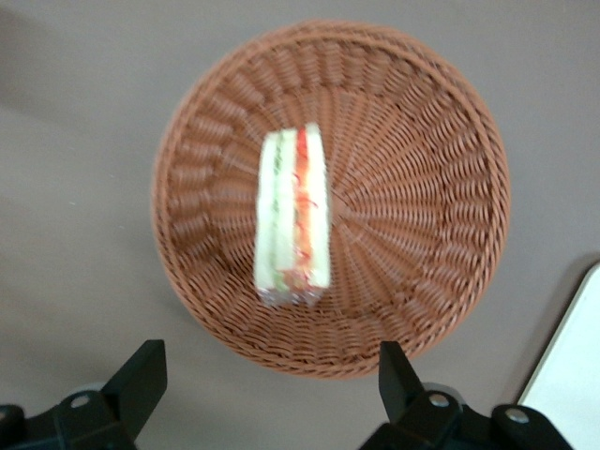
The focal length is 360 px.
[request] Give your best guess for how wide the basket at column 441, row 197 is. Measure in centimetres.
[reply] Roughly 28.8 centimetres
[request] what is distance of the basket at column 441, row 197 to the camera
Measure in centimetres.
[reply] Roughly 33.6 centimetres
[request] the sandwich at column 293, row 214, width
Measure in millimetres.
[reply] Roughly 51 millimetres
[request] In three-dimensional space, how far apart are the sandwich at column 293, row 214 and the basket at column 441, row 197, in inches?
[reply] Roughly 6.3 inches
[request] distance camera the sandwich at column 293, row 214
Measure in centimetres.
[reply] Roughly 24.9 centimetres
